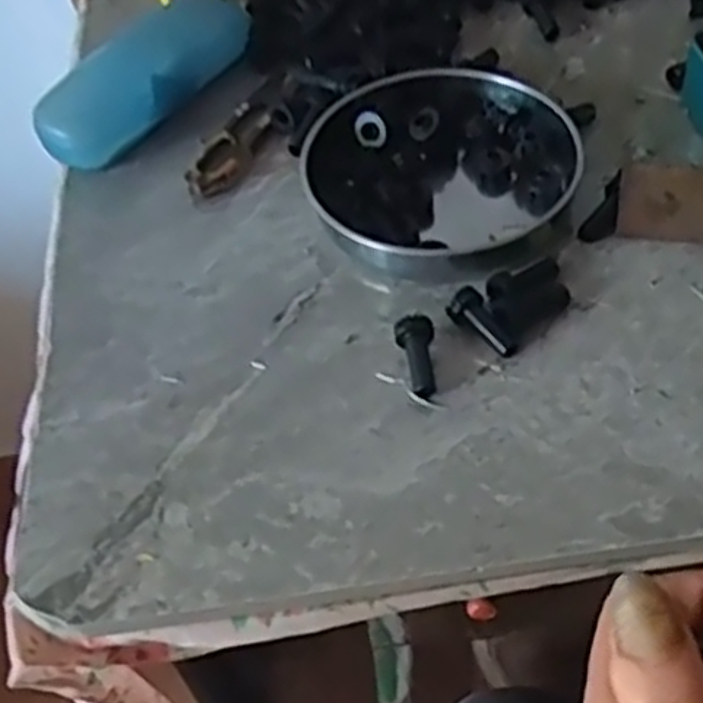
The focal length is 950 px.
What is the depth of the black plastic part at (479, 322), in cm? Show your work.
Edges: (451, 299), (517, 350)
Actual span ≈ 3.8 cm
Span in pixels = √((517 - 451)² + (350 - 299)²) = 83 px
Depth = focal length × actual span / span in pixels = 950 × 3.8 / 83 = 43.5 cm
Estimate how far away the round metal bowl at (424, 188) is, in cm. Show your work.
Edges: (300, 174), (583, 174)
Actual span ≈ 14.6 cm
Span in pixels = 583 - 300 = 283 px
Depth = focal length × actual span / span in pixels = 950 × 14.6 / 283 = 49.0 cm
